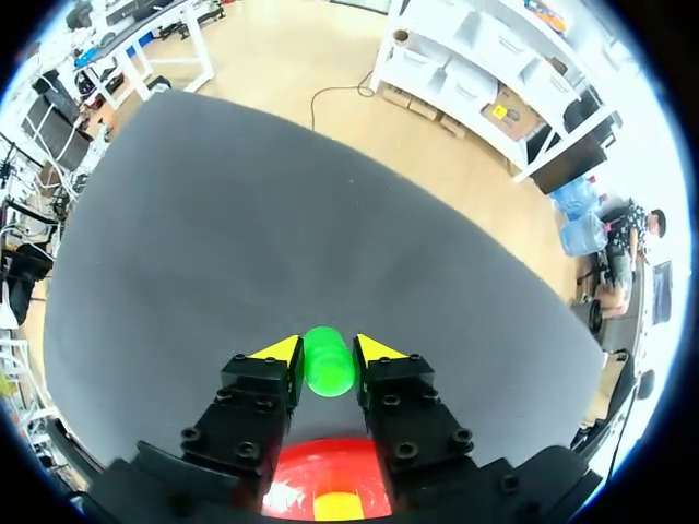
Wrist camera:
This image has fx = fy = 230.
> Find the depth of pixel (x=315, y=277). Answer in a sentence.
Pixel (x=315, y=277) has a depth from the camera of 19.2 centimetres.
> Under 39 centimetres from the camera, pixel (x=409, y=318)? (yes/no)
yes
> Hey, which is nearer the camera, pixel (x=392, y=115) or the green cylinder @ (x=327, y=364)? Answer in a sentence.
Of pixel (x=392, y=115) and the green cylinder @ (x=327, y=364), the shallower in depth is the green cylinder @ (x=327, y=364).
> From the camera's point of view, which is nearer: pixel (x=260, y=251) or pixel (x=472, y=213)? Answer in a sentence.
In the depth comparison of pixel (x=260, y=251) and pixel (x=472, y=213), the closer one is pixel (x=260, y=251).
